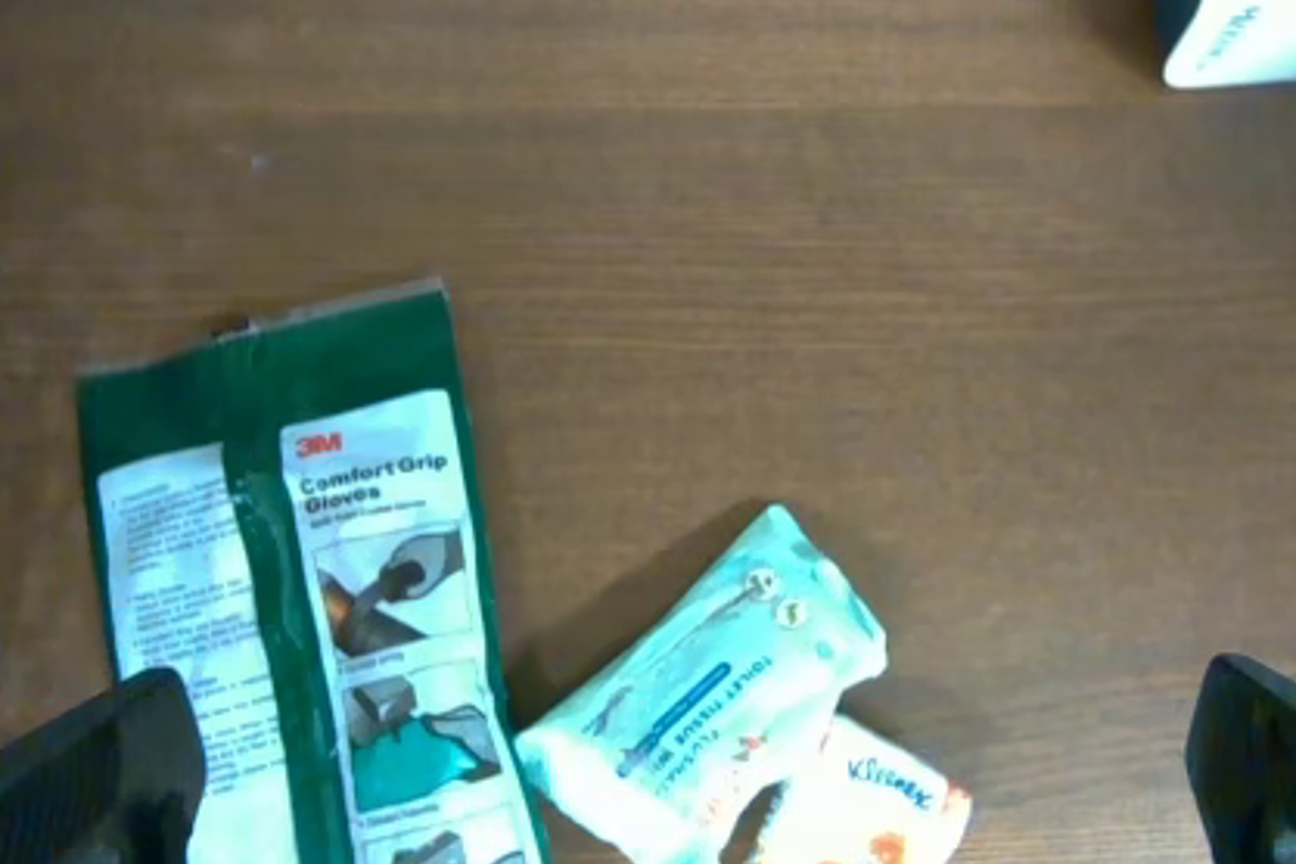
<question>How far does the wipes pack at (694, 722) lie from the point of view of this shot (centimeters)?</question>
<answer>Around 31.9 cm.</answer>
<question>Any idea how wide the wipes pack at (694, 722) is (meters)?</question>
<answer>Around 0.061 m.</answer>
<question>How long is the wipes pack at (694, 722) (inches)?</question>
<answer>Around 4.5 in.</answer>
